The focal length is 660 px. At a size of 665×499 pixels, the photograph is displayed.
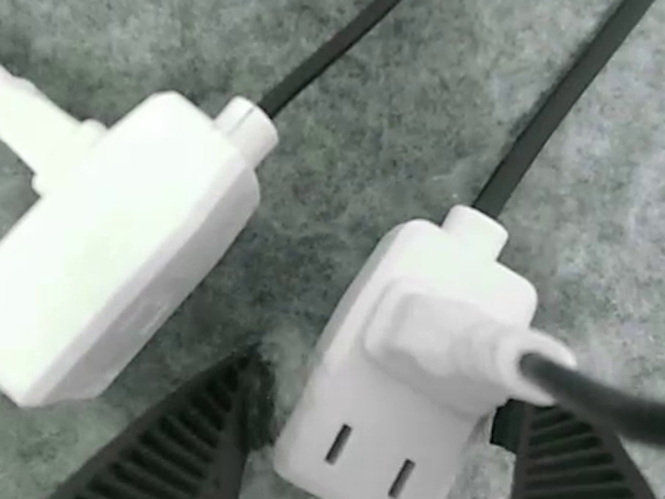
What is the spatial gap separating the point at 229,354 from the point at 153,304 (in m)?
0.03

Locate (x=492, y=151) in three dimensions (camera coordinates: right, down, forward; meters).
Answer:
(0.032, -0.020, 0.136)

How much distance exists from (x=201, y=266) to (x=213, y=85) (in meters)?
0.04

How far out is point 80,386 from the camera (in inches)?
4.01

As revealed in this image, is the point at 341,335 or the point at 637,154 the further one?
the point at 637,154

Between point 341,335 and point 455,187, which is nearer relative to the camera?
point 341,335

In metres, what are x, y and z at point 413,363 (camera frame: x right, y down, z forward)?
(0.012, 0.017, 0.102)

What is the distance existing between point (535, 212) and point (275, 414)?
0.217 feet

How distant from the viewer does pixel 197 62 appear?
0.13 metres

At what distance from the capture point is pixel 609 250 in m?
0.14

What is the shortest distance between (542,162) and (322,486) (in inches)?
3.03

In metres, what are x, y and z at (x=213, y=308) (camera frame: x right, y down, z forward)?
(-0.023, 0.012, 0.129)

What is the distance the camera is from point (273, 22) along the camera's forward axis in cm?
13.0

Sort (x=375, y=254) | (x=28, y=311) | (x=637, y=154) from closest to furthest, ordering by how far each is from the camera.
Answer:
(x=28, y=311), (x=375, y=254), (x=637, y=154)

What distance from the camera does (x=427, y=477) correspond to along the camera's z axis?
0.11 meters

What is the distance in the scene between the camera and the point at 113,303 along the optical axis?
0.10 meters

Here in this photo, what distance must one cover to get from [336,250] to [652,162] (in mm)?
67

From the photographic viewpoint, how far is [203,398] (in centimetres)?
10.8

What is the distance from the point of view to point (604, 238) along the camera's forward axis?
13.9 centimetres

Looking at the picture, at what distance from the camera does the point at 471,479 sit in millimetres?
137

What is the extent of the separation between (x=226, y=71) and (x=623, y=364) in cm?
10.0

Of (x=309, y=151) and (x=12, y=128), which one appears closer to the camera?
(x=12, y=128)

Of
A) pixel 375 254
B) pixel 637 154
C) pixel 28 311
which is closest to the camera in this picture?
pixel 28 311
